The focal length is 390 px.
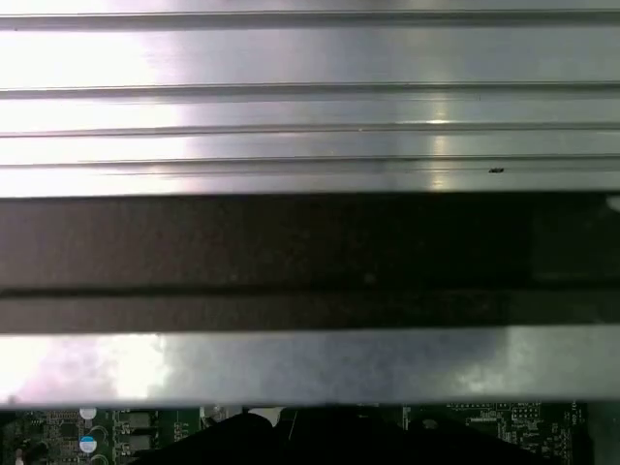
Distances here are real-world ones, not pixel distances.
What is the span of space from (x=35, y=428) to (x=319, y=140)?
0.200m

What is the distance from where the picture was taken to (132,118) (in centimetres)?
21.0

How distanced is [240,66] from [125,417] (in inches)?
7.36

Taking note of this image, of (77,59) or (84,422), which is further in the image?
(77,59)

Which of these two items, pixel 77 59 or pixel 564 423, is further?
pixel 77 59

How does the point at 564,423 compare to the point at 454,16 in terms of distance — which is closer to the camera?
the point at 564,423

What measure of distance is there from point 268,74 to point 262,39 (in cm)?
1.9

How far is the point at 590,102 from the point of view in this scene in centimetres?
21.4

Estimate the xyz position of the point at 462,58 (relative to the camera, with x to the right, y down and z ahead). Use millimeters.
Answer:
(85, -98, 211)

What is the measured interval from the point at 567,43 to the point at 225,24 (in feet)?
0.618

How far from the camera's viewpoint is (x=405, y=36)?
0.688 feet

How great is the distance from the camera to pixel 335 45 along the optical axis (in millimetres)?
209

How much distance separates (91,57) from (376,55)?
0.155 meters

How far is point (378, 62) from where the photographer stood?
0.690ft

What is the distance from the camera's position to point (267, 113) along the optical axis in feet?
0.695

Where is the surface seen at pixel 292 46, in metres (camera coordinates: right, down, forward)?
(-0.009, -0.103, 0.209)

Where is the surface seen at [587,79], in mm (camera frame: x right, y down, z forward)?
(156, -88, 213)

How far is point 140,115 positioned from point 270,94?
0.072 m

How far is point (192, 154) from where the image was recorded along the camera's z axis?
213mm

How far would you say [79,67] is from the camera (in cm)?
20.6

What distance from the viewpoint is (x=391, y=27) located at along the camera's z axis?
0.209 meters
